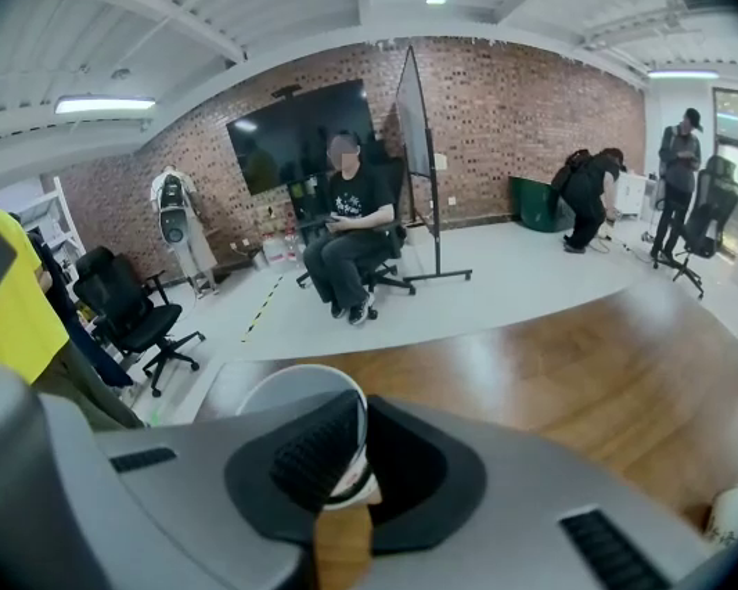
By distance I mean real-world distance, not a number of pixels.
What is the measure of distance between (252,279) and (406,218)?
7.078 ft

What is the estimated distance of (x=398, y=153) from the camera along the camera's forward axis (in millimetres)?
2132

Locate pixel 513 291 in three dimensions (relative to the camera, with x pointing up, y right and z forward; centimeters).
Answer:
(1.5, 108.7, 141.2)

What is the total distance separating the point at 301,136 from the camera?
4.650 ft

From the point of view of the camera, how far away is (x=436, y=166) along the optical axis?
1.19 meters

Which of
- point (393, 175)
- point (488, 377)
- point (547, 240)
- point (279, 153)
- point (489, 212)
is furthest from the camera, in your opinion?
point (489, 212)

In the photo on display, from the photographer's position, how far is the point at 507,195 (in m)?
2.34

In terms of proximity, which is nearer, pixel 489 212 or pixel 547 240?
pixel 547 240

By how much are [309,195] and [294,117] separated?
80.5cm

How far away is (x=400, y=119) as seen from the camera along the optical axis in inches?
74.37

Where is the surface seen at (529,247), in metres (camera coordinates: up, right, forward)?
(0.482, 1.698, 1.873)

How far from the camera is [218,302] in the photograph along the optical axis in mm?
2163

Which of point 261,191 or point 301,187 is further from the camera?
point 301,187

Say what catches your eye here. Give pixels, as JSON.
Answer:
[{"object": "cup", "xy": [287, 388]}]

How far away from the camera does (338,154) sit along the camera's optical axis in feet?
3.47

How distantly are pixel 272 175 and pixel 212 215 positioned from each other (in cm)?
170.1

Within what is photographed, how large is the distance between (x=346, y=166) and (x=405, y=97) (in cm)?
108.4

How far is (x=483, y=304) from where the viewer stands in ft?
4.53
